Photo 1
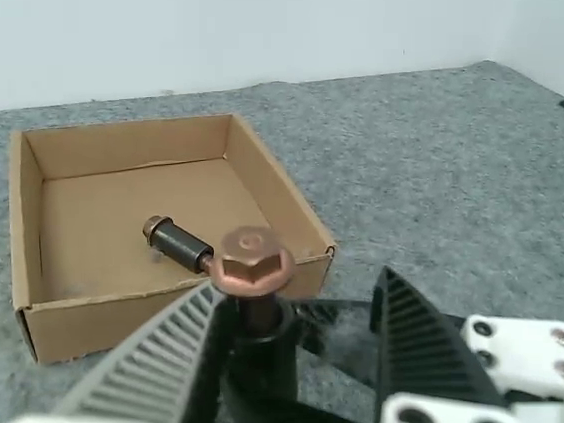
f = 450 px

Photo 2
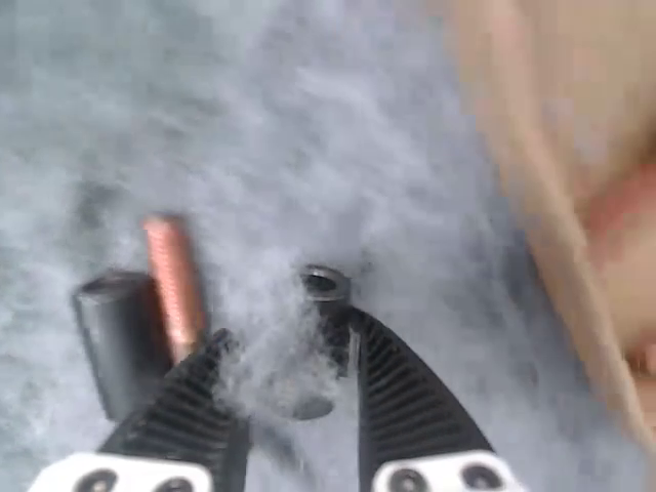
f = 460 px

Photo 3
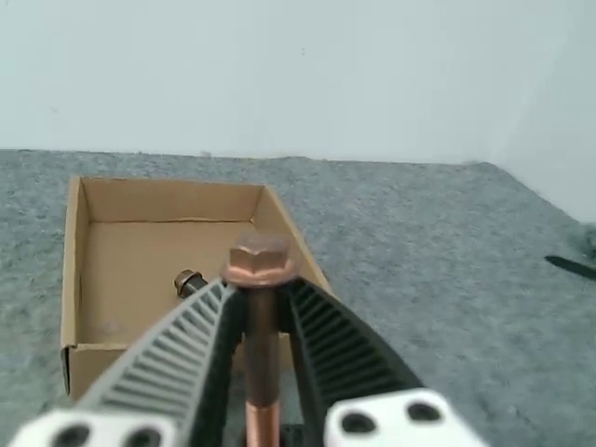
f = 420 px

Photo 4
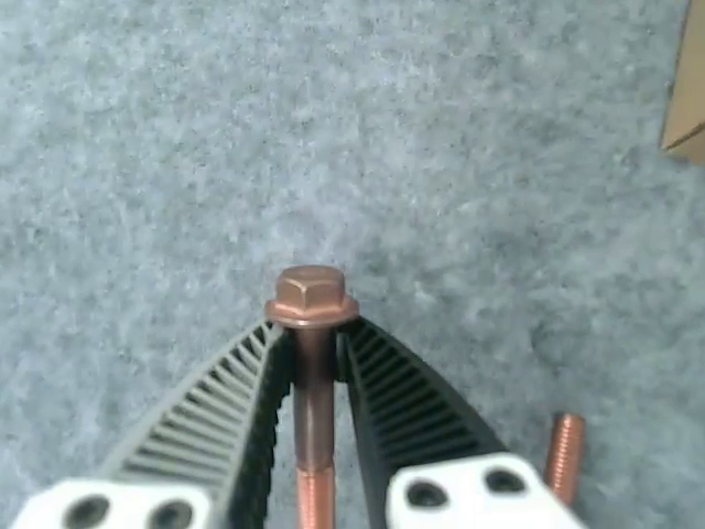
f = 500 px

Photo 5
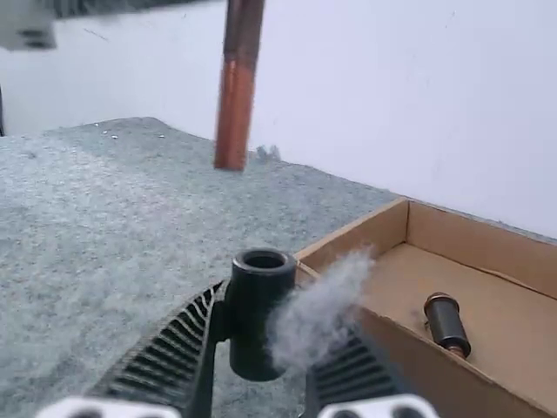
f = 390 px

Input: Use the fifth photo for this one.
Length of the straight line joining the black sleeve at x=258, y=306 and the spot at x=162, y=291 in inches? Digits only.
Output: 6.5
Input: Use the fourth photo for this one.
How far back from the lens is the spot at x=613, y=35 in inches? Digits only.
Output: 6.4
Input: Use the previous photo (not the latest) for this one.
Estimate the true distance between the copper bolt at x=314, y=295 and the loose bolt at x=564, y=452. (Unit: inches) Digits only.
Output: 3.5
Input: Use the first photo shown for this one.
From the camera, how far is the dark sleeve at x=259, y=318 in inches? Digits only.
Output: 4.7
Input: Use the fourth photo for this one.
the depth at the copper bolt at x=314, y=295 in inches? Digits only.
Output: 4.4
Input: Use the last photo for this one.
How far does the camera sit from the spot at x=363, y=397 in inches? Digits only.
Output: 3.3
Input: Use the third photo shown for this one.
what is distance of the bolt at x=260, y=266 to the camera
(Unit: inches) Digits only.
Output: 4.4
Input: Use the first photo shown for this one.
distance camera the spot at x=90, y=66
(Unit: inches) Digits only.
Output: 18.5
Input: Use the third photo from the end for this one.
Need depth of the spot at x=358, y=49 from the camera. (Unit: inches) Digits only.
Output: 20.9
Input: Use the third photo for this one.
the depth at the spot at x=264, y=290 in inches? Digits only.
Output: 4.4
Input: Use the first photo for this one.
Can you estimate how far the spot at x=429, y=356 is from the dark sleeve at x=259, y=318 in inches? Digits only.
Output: 1.8
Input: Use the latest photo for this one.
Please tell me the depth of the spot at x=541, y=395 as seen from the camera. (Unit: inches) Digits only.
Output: 7.9
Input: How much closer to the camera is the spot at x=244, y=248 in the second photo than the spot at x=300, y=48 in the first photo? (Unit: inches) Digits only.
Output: 17.4
